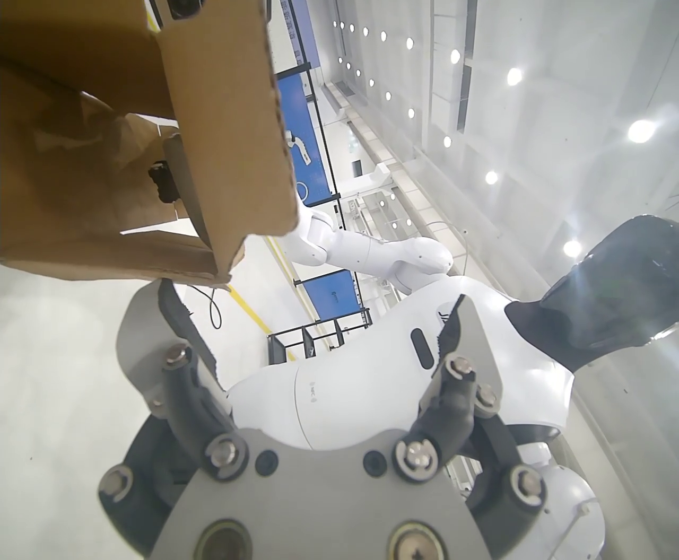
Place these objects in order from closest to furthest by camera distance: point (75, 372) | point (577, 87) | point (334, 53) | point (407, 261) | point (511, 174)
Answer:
point (75, 372) < point (407, 261) < point (577, 87) < point (511, 174) < point (334, 53)

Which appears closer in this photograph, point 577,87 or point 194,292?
point 194,292

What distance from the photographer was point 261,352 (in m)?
2.421

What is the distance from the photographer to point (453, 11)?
3.514 m

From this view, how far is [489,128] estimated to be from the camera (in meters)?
3.817

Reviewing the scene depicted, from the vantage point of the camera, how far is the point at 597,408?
3314 millimetres

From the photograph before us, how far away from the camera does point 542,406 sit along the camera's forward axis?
331 mm

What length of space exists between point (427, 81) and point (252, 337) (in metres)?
5.429

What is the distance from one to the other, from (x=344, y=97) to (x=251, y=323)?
21.810 ft

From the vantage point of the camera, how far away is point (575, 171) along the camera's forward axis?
9.723ft

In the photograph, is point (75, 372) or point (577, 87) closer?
point (75, 372)

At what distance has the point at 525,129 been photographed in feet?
10.902

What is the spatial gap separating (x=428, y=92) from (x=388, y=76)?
1.324 metres

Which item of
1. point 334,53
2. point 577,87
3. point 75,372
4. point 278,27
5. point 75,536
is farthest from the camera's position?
point 334,53

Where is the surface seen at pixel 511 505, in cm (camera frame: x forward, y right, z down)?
(5.4, 4.3, 5.1)

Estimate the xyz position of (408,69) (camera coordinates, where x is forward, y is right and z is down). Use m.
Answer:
(4.798, 1.658, -4.250)

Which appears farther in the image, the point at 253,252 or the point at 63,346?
the point at 253,252

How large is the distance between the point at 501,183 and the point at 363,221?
2.868 metres

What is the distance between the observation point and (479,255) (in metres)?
4.801

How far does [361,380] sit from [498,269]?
5067 millimetres

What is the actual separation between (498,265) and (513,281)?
14.83 inches

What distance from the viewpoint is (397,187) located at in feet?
20.374

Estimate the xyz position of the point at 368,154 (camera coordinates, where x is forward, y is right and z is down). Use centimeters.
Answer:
(630.7, 110.7, -327.0)
